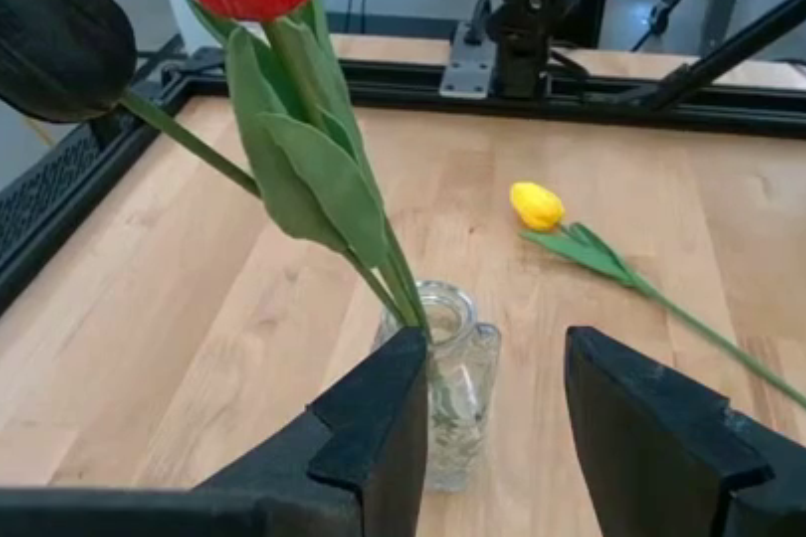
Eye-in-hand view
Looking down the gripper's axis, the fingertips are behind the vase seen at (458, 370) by 7.0in.
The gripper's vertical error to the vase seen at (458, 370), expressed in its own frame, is 4.1in down.
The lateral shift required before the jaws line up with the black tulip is 4.1in to the left.
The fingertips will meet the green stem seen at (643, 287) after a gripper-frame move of 5.8in to the right, 5.4in down and 14.3in forward.
